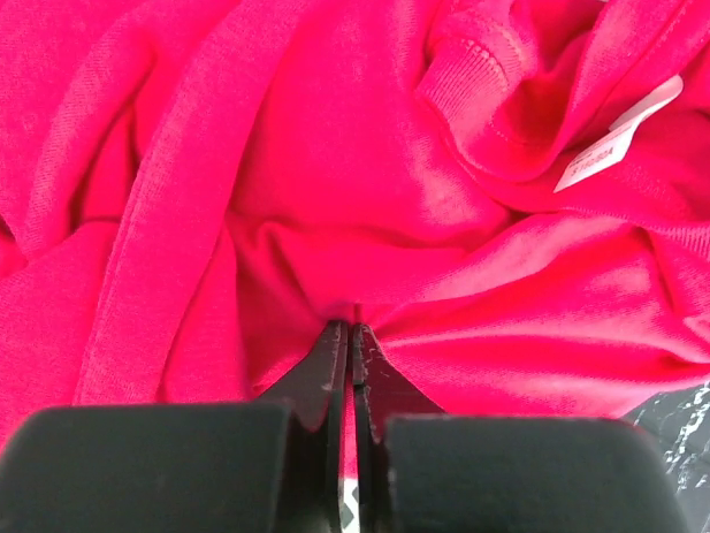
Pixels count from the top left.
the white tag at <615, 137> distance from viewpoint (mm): 123
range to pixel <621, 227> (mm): 134
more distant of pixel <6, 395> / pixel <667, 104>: pixel <667, 104>
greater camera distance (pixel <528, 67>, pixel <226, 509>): pixel <528, 67>
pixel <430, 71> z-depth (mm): 114
